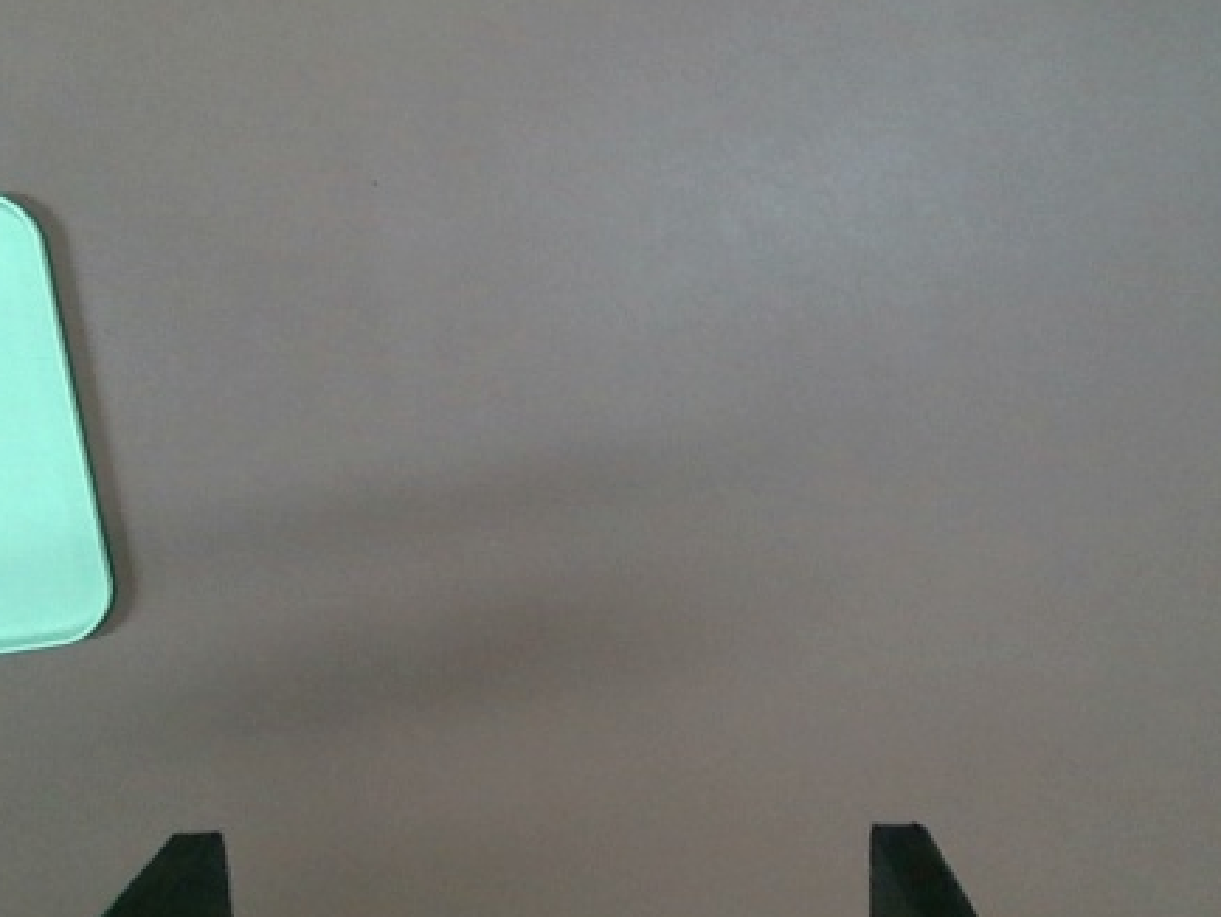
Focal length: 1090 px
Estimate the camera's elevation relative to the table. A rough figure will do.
The camera is 25 in above the table.
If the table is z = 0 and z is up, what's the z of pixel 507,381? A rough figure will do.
Pixel 507,381 is 0 in above the table.
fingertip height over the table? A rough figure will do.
To bring its tips level with the table, the hand must descend 18 in.
